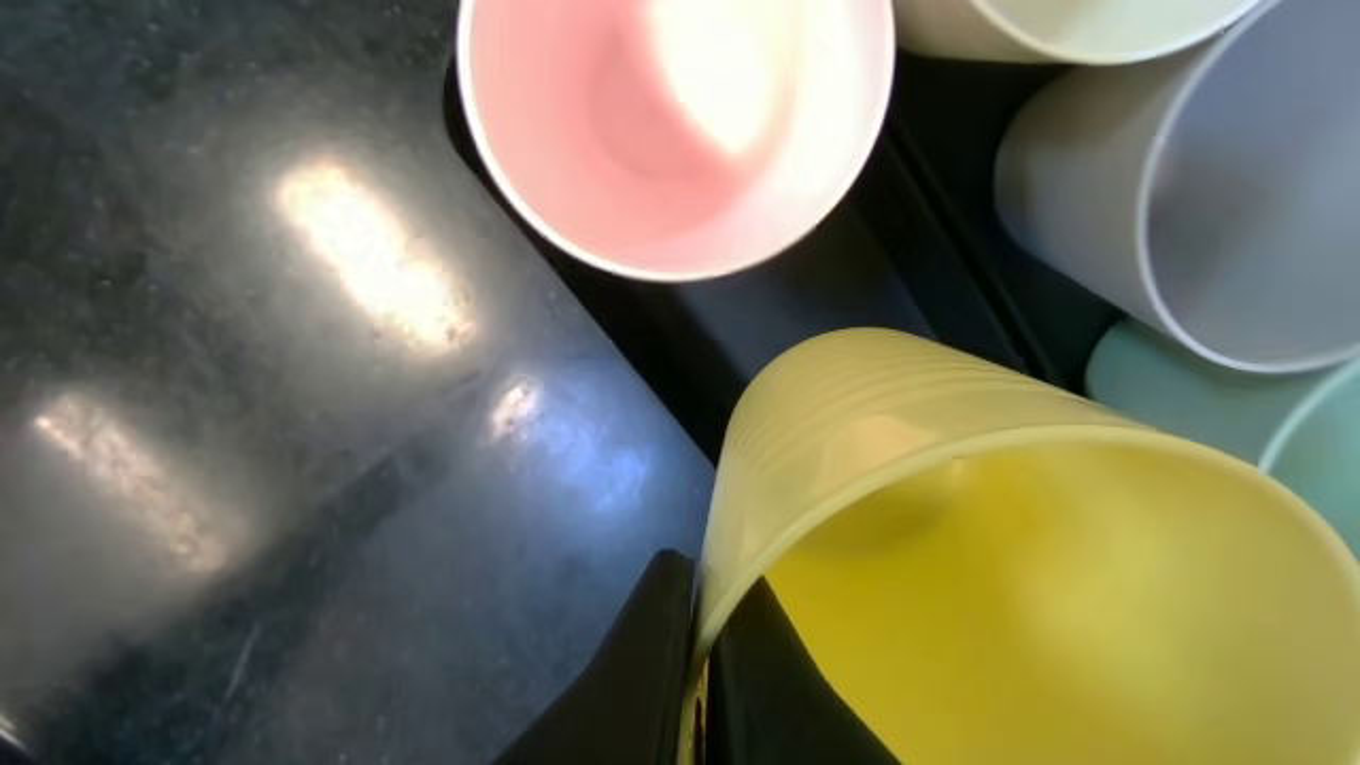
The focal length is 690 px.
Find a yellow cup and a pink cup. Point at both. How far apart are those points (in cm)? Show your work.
Yellow cup: at (1069, 596), depth ~ 12.3 cm
Pink cup: at (676, 115), depth ~ 19.9 cm
Offset in the image plane ~ 13.5 cm
Depth offset = 19.9 - 12.3 = 7.6 cm
Straight-line distance = sqrt(offset in the image plane**2 + depth offset**2) = sqrt(13.5**2 + 7.6**2) = 15.5 cm
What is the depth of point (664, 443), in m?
0.236
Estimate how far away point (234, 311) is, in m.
0.213
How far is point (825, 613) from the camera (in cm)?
14.1
